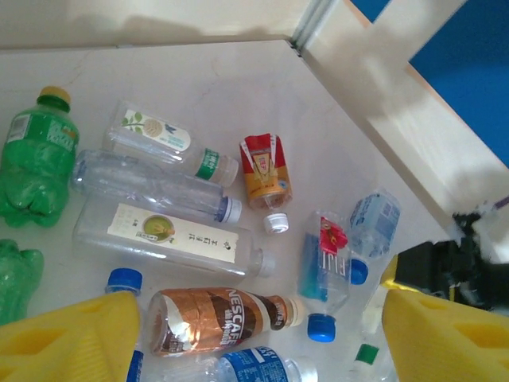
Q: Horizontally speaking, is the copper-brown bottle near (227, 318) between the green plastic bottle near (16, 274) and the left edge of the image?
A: no
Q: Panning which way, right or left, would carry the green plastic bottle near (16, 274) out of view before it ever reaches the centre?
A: right
